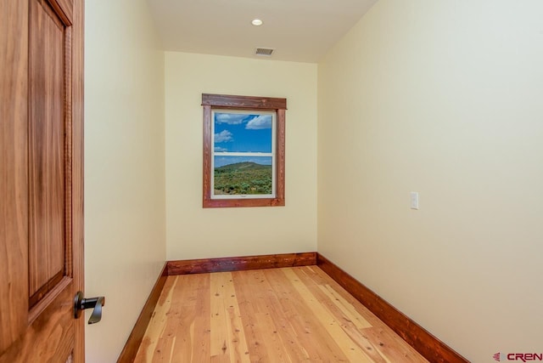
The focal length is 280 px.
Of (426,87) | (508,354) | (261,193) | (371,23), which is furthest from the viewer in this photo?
(261,193)

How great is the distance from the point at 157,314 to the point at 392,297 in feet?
6.76

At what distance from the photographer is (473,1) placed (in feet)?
5.24

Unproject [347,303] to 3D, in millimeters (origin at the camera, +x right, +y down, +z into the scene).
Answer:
(752, 1201, 2740)

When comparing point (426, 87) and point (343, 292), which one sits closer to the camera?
point (426, 87)

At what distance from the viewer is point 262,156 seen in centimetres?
386

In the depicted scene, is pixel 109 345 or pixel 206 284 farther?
pixel 206 284

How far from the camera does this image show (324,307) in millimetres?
2648

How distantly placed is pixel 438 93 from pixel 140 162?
2.21m

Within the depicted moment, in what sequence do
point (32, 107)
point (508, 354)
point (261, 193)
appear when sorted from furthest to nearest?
1. point (261, 193)
2. point (508, 354)
3. point (32, 107)

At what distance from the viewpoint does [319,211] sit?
3.83 metres

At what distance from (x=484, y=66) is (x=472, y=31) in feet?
0.79

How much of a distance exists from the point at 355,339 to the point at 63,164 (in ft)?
7.33

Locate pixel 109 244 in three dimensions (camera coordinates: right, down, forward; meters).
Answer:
(-0.86, 0.33, 1.47)

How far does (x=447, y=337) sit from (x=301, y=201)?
2304mm

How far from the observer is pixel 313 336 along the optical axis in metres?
2.19

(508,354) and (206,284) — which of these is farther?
(206,284)

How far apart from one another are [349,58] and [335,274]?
8.05 feet

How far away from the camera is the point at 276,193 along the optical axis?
3818 mm

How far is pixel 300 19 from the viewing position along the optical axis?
2773 mm

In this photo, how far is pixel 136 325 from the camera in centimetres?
197

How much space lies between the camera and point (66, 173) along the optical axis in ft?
2.52

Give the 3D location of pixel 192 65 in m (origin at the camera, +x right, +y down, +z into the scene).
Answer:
(-1.00, -1.46, 3.50)
